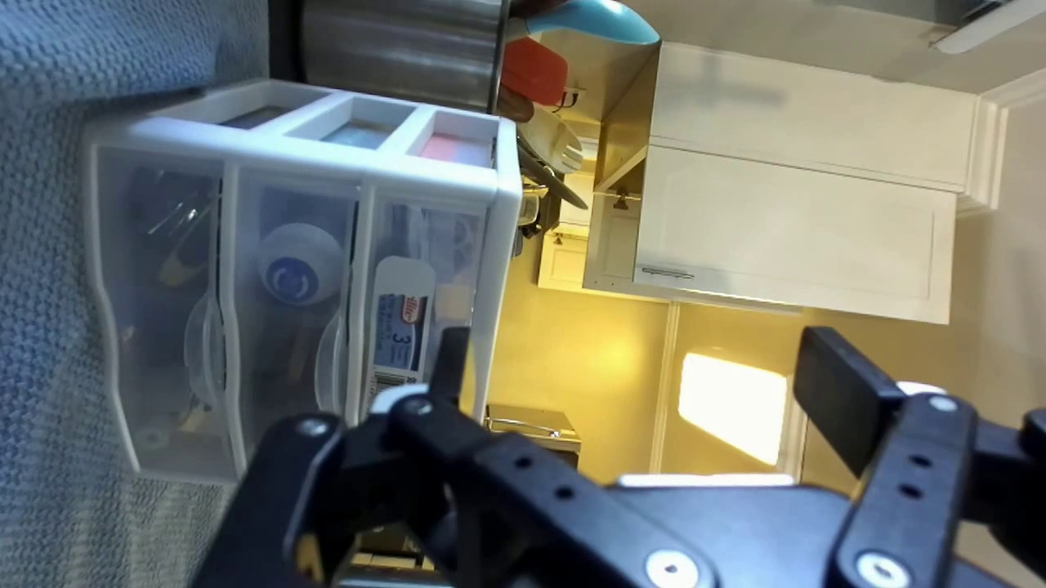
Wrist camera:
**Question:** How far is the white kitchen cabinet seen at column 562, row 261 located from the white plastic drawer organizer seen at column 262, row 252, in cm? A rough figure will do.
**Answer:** 394 cm

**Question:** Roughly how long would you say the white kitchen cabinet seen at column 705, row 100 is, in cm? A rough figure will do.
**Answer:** It comes to about 97 cm.

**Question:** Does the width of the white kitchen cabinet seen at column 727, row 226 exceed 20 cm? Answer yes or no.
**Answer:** yes

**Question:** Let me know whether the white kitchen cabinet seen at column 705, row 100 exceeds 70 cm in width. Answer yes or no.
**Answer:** no

